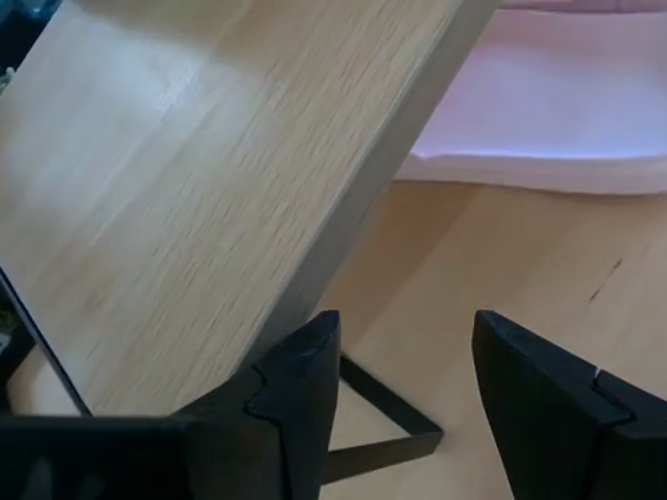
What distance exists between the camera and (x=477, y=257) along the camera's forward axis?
0.22 metres

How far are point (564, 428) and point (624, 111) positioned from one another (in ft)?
0.66

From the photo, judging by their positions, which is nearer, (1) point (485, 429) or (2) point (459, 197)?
(1) point (485, 429)

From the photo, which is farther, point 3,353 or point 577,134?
point 3,353

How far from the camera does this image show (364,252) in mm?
251

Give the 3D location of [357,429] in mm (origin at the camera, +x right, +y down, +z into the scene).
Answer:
(12, 88, 218)

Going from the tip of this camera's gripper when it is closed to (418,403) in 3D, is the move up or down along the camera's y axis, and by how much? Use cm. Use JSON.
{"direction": "down", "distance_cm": 5.1}

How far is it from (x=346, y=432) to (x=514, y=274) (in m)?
0.11

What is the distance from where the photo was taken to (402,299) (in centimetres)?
22.9

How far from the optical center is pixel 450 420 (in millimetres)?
197

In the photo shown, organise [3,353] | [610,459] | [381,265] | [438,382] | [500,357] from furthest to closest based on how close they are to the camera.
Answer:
[3,353] > [381,265] > [438,382] > [500,357] > [610,459]

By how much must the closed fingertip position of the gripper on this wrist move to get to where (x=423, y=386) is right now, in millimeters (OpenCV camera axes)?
(27, 44, 100)

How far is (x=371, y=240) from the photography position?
9.88 inches

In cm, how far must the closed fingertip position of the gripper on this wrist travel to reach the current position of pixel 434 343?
11.2

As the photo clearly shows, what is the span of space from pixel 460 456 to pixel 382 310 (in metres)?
0.08

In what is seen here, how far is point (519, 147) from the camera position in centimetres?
22.5

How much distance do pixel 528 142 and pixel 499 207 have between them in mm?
38

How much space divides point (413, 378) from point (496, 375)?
0.14m

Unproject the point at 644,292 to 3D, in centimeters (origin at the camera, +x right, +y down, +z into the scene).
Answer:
(12.6, 1.7, 17.6)

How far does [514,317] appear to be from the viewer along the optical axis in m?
0.20

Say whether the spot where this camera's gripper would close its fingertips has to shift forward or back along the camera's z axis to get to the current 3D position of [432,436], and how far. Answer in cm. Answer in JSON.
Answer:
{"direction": "forward", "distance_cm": 8.3}

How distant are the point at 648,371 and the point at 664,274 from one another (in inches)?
1.57

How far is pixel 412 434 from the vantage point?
205 mm

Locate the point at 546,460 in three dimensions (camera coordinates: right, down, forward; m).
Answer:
(0.030, 0.029, 0.061)

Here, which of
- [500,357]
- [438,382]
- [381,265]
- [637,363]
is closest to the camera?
[500,357]

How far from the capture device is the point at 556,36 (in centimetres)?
23.6

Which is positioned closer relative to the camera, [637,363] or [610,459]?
[610,459]
